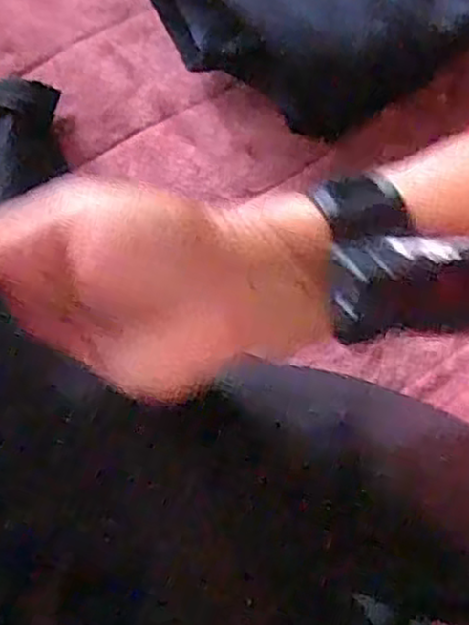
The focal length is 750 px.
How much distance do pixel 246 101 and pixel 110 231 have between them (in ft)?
1.197

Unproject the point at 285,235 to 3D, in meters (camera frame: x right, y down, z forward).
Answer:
(0.021, -0.031, 0.300)

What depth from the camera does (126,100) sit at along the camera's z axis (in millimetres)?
626

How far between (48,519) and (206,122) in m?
0.331

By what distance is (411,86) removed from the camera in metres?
0.597

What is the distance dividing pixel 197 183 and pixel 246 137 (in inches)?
2.18

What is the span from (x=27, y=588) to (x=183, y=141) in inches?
13.85

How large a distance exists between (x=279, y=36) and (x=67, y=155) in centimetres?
19.3

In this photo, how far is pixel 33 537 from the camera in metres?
0.479

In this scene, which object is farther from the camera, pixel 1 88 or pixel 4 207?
pixel 1 88

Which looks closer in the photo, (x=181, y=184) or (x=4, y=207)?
(x=4, y=207)

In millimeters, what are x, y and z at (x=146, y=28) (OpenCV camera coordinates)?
(-75, -246, 643)

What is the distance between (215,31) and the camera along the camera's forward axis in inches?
22.29

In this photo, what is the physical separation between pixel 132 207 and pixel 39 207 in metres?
0.034

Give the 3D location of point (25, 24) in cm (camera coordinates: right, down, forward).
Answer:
(-17.8, -24.8, 64.4)

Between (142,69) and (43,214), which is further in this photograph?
(142,69)

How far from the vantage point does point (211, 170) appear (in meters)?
0.599

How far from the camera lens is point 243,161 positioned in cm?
59.7

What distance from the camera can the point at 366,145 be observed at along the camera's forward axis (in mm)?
603

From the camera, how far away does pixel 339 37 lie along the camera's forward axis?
571 mm

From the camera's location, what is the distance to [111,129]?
2.031 feet
